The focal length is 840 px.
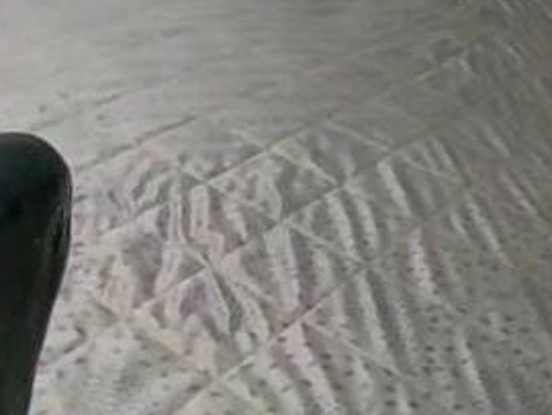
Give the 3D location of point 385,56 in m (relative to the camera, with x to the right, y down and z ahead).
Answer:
(0.151, -0.209, 1.138)

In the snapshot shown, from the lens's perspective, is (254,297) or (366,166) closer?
(254,297)

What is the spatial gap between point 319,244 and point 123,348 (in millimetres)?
215

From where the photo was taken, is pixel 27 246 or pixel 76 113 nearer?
pixel 27 246

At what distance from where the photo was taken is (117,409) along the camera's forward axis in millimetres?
594

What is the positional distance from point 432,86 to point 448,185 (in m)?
0.235

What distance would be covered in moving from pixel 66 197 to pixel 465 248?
719 mm

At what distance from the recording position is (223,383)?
62.2 centimetres

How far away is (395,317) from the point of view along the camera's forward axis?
697mm

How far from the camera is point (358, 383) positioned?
63.5 centimetres

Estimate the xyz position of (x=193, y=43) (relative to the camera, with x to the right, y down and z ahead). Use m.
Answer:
(-0.111, -0.219, 1.101)

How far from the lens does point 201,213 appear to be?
31.17 inches

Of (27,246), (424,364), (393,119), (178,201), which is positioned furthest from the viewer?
(393,119)

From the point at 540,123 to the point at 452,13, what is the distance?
35.4 cm

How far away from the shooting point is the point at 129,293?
0.692 metres

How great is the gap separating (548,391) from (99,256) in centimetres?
38.2

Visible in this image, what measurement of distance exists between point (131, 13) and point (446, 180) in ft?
1.766

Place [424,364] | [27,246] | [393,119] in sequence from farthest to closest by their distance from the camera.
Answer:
[393,119] → [424,364] → [27,246]

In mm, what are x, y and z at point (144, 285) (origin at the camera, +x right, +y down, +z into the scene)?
(-109, 64, 701)

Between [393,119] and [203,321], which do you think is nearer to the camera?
[203,321]

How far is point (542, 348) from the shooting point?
2.252 feet

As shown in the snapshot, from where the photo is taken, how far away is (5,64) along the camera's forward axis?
1.001 meters

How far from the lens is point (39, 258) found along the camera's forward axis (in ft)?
0.295
